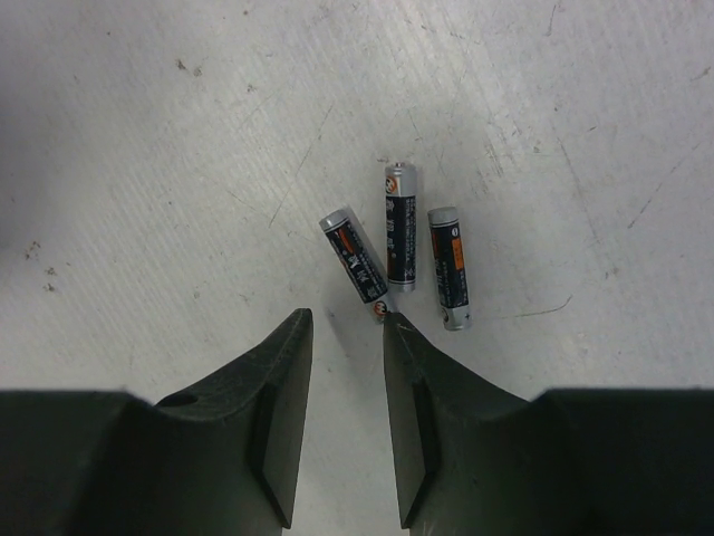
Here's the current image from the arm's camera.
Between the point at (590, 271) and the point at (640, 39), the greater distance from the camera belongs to the point at (590, 271).
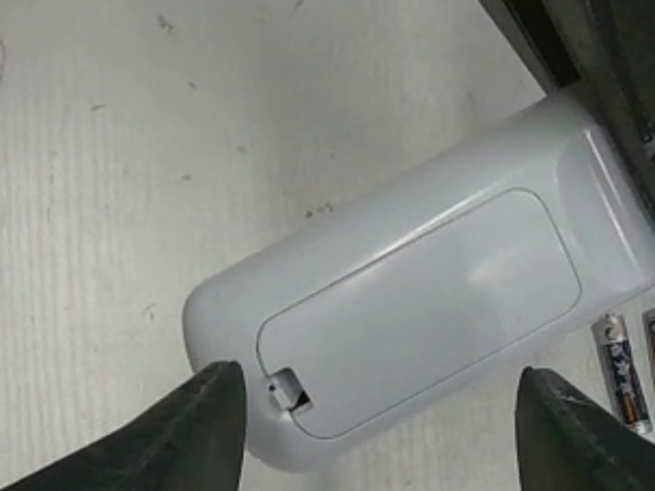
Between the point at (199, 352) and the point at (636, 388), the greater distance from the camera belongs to the point at (636, 388).
